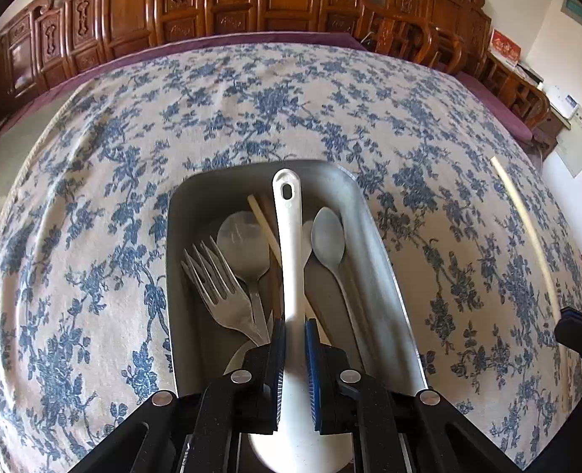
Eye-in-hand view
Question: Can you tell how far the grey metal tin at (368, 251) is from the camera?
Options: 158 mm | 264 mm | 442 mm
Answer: 158 mm

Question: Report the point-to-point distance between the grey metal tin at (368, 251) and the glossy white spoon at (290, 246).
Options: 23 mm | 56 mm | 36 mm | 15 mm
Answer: 56 mm

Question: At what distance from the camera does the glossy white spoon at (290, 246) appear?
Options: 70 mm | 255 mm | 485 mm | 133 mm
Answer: 133 mm

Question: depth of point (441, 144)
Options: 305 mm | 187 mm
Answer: 305 mm

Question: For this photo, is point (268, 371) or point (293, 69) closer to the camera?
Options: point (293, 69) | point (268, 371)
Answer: point (268, 371)

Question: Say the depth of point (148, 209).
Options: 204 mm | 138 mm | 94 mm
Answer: 204 mm

